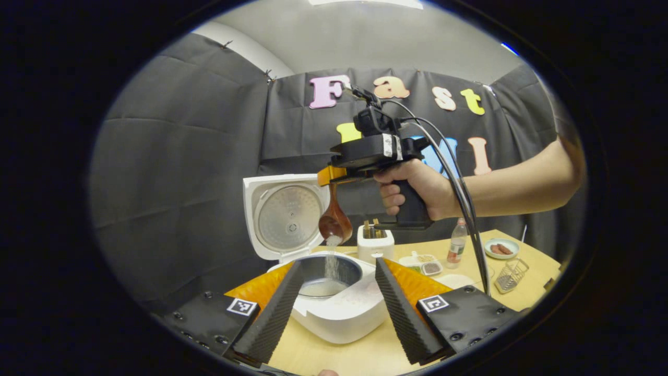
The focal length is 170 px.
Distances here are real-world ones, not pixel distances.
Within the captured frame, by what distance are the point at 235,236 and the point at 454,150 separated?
1490 millimetres

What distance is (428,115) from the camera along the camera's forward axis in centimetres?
88.4

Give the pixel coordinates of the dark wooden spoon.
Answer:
(334, 222)

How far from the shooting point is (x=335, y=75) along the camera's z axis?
0.964 m

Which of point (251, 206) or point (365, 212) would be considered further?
point (365, 212)

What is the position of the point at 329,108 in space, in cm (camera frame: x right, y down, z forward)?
(-3.5, -61.2, 97.5)

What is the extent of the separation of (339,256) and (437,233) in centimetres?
76.5

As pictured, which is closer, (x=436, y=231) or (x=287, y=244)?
(x=287, y=244)

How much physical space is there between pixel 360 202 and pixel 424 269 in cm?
56.3

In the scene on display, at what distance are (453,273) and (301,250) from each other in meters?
0.597

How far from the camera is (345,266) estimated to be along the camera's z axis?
1.568 feet

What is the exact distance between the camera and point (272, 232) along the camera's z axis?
41.5 cm

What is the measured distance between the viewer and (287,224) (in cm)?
44.3

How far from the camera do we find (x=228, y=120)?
0.734 m

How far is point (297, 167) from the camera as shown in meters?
1.005

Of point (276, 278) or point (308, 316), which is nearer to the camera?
point (276, 278)

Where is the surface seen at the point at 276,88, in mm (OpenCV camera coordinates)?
(-451, -903, 1009)

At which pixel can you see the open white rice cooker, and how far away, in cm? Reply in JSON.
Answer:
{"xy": [334, 303], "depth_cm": 23.8}

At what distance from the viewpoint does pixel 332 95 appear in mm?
970
